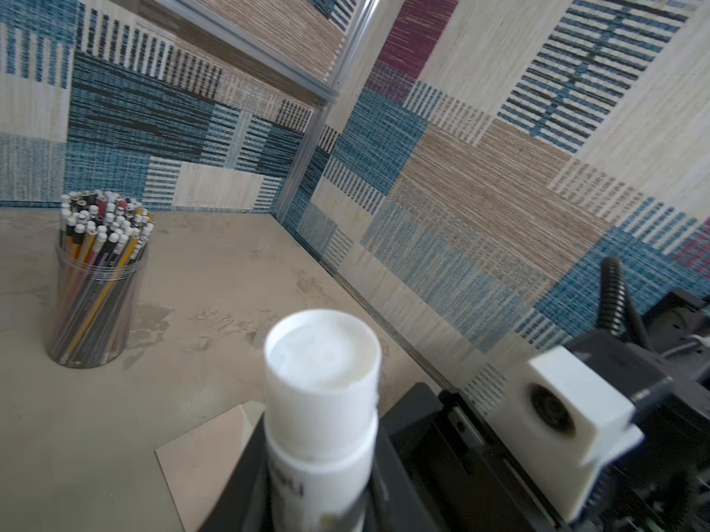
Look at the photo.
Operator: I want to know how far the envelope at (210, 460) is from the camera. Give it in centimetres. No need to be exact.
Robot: approx. 33 cm
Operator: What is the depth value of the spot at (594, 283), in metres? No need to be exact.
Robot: approx. 0.61 m
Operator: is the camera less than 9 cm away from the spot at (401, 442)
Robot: no
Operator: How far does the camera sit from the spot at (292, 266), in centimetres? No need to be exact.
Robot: approx. 76 cm
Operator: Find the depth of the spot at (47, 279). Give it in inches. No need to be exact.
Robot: approx. 15 in
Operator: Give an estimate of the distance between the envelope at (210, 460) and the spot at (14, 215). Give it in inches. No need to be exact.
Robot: approx. 19 in
